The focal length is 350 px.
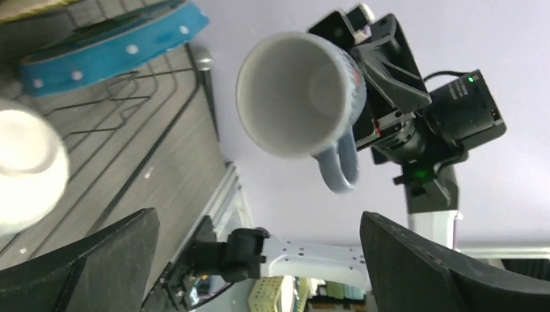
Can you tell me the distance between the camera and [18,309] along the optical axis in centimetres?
6.0

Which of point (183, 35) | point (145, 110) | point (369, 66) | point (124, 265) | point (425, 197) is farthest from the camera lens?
point (145, 110)

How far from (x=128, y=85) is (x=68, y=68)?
0.26 m

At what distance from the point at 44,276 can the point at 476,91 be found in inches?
14.26

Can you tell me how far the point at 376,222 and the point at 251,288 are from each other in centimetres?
90.5

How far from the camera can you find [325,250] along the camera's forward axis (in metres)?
0.61

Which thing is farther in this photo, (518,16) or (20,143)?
(518,16)

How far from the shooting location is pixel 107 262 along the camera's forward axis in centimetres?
9.6

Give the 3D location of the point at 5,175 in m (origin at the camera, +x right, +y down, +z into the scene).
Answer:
(-0.192, 0.014, 0.239)

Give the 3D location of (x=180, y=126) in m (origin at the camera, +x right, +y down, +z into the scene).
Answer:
(-0.182, -0.057, 0.669)

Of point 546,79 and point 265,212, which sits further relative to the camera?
point 265,212

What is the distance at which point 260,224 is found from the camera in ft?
3.30

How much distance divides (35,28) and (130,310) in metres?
0.40

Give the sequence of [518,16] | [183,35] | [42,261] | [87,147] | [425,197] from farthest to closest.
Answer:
[518,16]
[87,147]
[425,197]
[183,35]
[42,261]

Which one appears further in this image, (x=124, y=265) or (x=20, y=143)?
(x=20, y=143)

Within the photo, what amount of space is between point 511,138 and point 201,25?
2.387 feet

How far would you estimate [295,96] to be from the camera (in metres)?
0.19

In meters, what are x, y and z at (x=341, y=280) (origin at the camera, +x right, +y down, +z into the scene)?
(0.113, 0.212, 0.590)

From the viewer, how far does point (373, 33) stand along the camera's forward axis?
1.008ft

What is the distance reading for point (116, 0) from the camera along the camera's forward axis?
51.9cm

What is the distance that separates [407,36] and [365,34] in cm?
41.3

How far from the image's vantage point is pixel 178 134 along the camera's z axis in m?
0.66

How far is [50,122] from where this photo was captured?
1.275 feet
